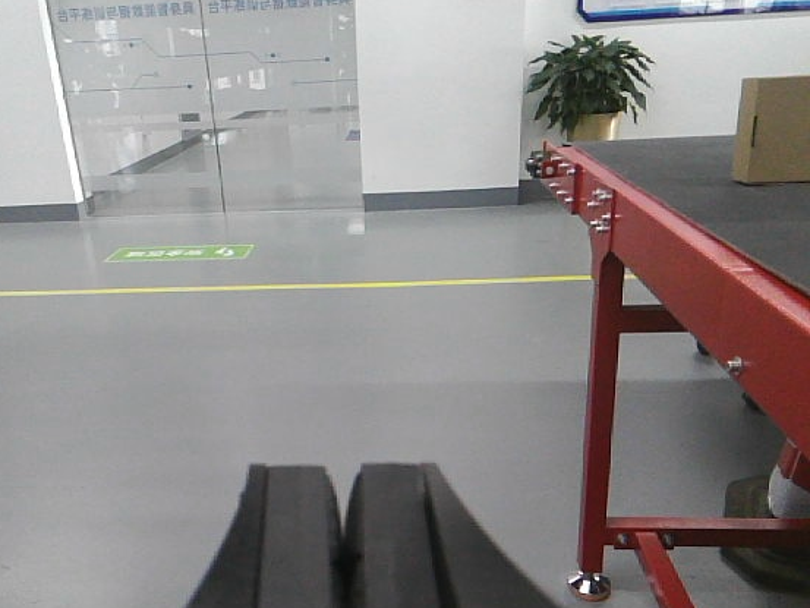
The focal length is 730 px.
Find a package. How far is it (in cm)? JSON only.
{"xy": [769, 129], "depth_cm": 106.3}
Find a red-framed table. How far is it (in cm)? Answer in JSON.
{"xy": [671, 251], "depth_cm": 88.4}
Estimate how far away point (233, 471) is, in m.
1.790
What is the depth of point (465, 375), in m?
2.198
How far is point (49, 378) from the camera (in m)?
2.378
